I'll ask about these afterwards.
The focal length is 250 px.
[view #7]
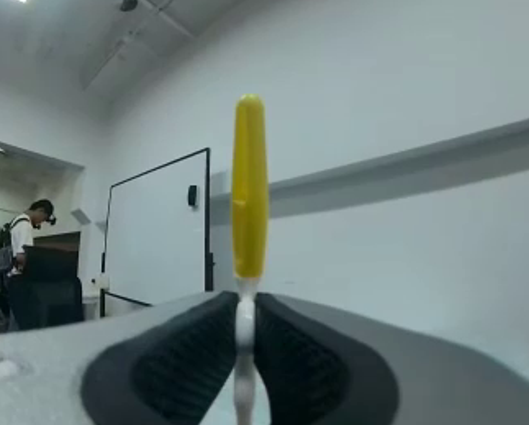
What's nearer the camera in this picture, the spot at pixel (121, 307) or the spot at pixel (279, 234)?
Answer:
spot at pixel (279, 234)
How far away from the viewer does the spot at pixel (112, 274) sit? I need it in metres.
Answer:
1.92
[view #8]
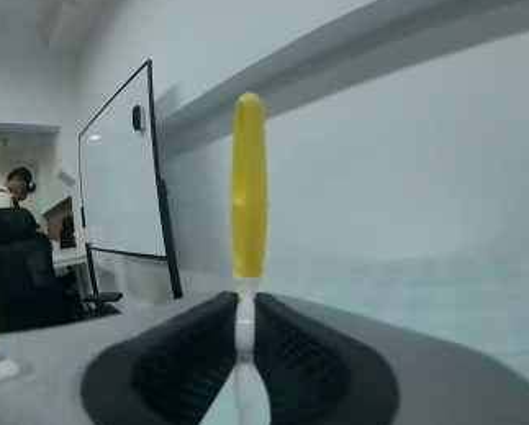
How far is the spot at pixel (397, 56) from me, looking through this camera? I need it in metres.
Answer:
0.69
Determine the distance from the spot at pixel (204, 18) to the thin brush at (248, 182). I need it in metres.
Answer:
1.32
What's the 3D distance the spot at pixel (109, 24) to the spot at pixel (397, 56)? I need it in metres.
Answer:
2.67
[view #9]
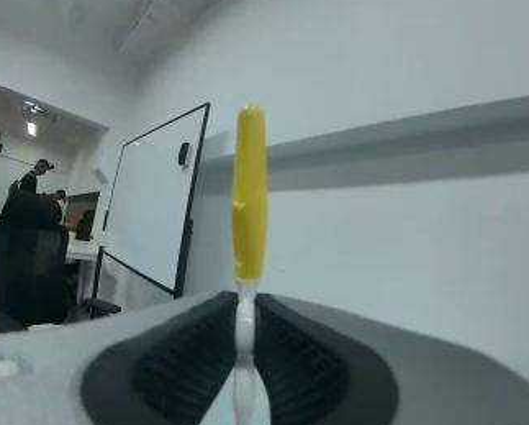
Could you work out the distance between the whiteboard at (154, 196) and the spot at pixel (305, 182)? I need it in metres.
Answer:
0.91
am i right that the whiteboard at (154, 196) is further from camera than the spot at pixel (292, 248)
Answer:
Yes
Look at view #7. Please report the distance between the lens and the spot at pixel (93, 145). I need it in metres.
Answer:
2.89
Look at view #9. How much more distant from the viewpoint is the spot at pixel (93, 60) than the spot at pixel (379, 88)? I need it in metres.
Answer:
1.74
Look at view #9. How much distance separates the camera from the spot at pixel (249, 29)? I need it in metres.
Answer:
1.40
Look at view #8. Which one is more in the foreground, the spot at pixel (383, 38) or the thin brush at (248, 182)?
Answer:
thin brush at (248, 182)
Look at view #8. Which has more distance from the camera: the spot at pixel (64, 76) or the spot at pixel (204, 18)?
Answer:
spot at pixel (64, 76)
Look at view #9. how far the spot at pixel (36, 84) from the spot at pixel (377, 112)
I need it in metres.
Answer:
3.58
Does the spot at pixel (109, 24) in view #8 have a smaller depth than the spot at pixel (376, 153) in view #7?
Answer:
No
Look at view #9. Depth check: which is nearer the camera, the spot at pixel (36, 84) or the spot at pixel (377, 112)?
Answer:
spot at pixel (377, 112)
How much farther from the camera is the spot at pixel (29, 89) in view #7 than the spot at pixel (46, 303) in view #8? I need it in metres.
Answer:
0.94
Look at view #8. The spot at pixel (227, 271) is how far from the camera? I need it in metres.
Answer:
1.29
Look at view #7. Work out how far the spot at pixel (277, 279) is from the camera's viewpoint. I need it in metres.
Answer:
1.44
